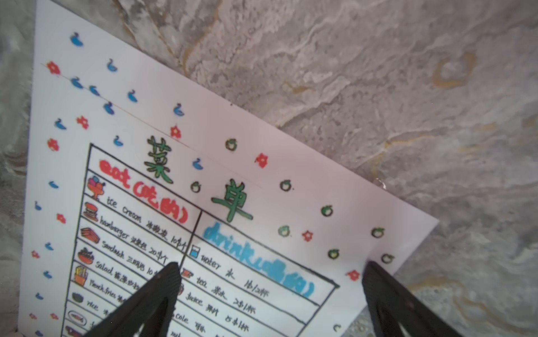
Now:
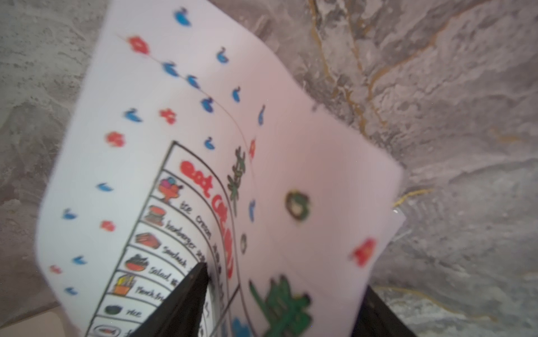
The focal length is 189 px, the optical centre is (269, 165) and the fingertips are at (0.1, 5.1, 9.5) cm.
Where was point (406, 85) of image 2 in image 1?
[210, 59]
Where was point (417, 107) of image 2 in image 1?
[224, 77]
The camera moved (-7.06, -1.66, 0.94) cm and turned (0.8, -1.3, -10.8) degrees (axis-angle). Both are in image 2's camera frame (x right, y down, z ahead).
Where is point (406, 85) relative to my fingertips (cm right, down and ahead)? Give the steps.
In image 1: (210, 59)
Lens distortion: small
Corrected for the turn = (210, 59) rotated by (-0.8, 1.3, 10.8) degrees = (235, 54)
Disparity in x = 235 - 406 = -171 px
Pixels from centre = 235 - 269 = -34 px
Depth = (focal length · move right - pixels from centre · move ahead) / disparity = (189 · (-7.06) - (-34) · 0.94) / (-171) = (-1334.34 - (-31.96)) / (-171) = -1302.38 / (-171) = 7.6 cm
Right of the camera ≈ 5.5 cm
Down from the camera ≈ -3.0 cm
Offset = (right, down, depth) - fingertips = (5.5, -3.0, 7.6) - (0.1, 5.1, 9.5) = (5.4, -8.1, -1.9) cm
Is that point where the fingertips would close? no
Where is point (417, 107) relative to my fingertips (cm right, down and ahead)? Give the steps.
In image 1: (224, 77)
Lens distortion: small
Corrected for the turn = (224, 77) rotated by (-0.8, 1.3, 10.8) degrees = (246, 74)
Disparity in x = 246 - 417 = -171 px
Pixels from centre = 246 - 269 = -23 px
Depth = (focal length · move right - pixels from centre · move ahead) / disparity = (189 · (-7.06) - (-23) · 0.94) / (-171) = (-1334.34 - (-21.62)) / (-171) = -1312.72 / (-171) = 7.7 cm
Right of the camera ≈ 6.0 cm
Down from the camera ≈ -2.2 cm
Offset = (right, down, depth) - fingertips = (6.0, -2.2, 7.7) - (0.1, 5.1, 9.5) = (5.9, -7.3, -1.8) cm
Is that point where the fingertips would close? no
